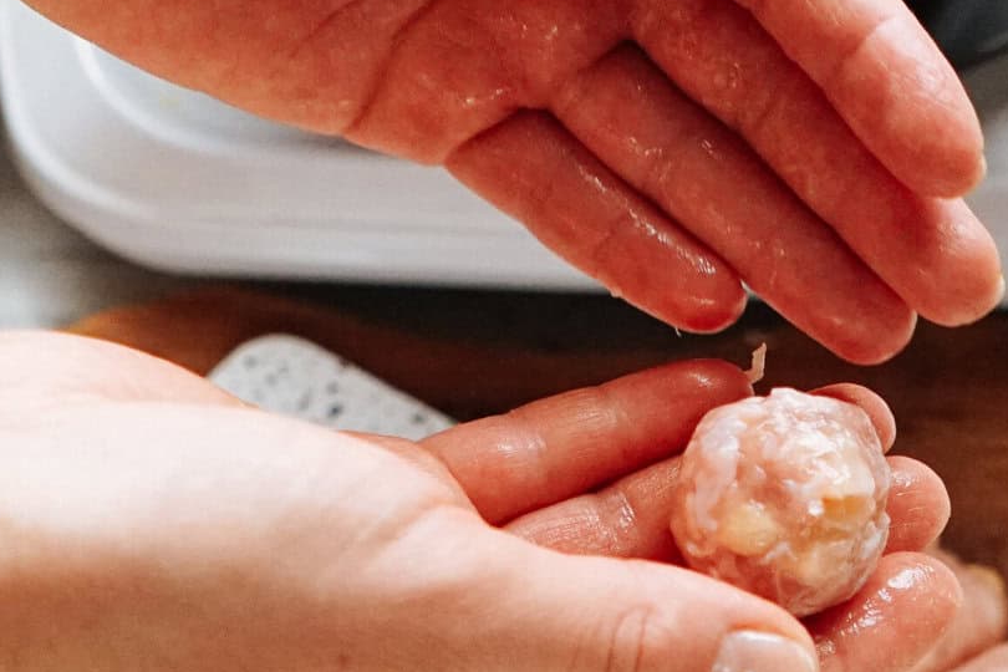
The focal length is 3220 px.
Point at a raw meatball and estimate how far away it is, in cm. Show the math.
Location: (784, 499)
Edges: (697, 427), (872, 568)
Apparent size = √((872 - 697)² + (568 - 427)²) = 225 px
Physical size ≈ 3.5 cm
Depth = focal length · physical size / apparent size = 3220 · 3.5 / 225 = 50.1 cm
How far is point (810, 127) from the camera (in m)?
0.529
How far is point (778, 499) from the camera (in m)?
0.495
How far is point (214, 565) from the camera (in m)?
0.462
